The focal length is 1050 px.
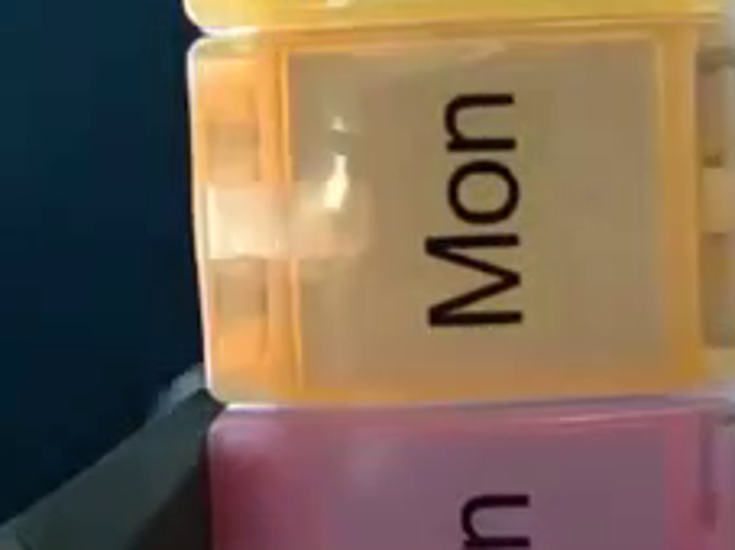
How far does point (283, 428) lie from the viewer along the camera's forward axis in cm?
8.8

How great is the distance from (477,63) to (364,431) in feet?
0.104

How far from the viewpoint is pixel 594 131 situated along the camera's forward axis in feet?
0.281

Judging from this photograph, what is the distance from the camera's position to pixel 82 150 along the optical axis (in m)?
0.365

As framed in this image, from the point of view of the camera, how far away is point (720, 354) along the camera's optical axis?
87 mm

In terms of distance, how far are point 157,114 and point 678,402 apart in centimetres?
32.3

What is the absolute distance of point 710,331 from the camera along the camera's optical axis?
8.7 centimetres

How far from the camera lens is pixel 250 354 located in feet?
0.291

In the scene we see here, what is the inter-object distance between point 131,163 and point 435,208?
312mm

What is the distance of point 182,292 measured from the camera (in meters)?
0.424

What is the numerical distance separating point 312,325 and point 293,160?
0.045 ft

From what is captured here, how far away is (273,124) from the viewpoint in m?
0.088

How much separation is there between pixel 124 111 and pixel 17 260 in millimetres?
64

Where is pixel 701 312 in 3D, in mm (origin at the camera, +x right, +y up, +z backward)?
(28, -3, -87)

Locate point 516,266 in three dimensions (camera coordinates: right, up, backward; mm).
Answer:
(12, 1, -86)

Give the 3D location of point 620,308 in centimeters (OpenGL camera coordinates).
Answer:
(2.1, -0.3, -8.6)

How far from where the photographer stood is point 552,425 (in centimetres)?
8.6

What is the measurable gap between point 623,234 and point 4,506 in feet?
1.143
